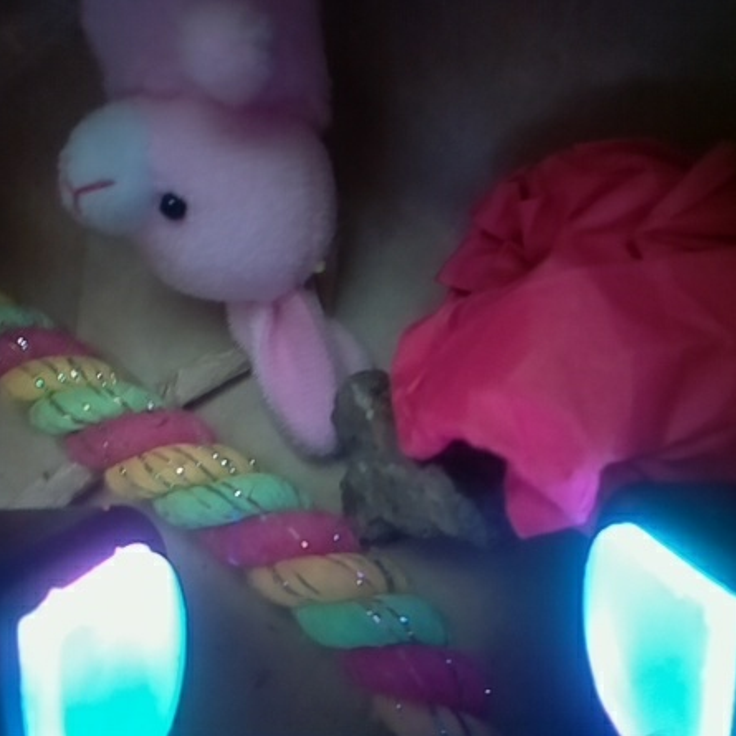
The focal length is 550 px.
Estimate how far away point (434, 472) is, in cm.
7.7
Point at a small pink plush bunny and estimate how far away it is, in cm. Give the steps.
Position in the image: (204, 166)
Edge pixels: (75, 215), (331, 183)
Span in pixels = √((331 - 75)² + (215 - 183)²) = 258 px
Physical span ≈ 3.8 cm
Depth = focal length × physical span / span in pixels = 550 × 3.8 / 258 = 8.1 cm
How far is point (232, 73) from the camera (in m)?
0.074
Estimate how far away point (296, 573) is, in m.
0.089
